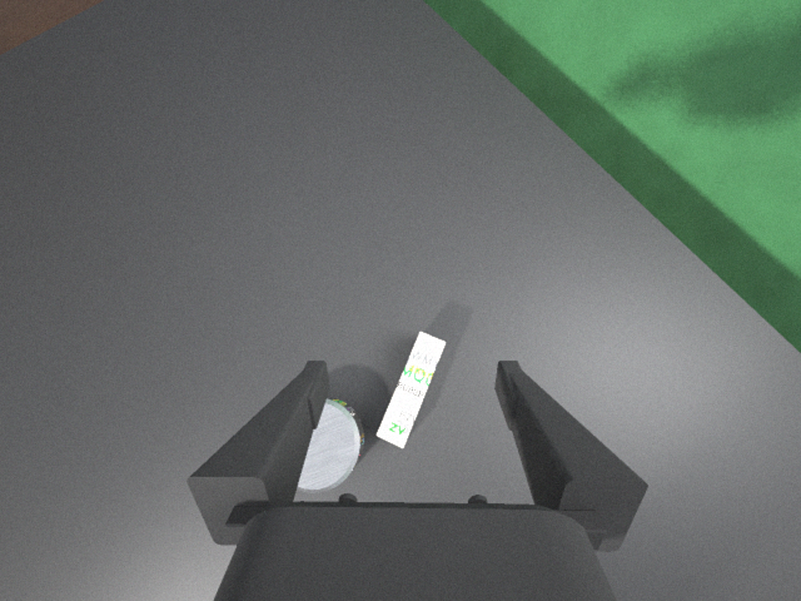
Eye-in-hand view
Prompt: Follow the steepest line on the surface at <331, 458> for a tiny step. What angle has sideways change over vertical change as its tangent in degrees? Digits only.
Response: 90

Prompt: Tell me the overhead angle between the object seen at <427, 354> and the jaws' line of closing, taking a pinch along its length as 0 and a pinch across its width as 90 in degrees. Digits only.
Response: 67

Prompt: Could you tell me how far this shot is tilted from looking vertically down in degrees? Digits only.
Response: 15

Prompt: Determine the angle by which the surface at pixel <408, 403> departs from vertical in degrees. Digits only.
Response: 90

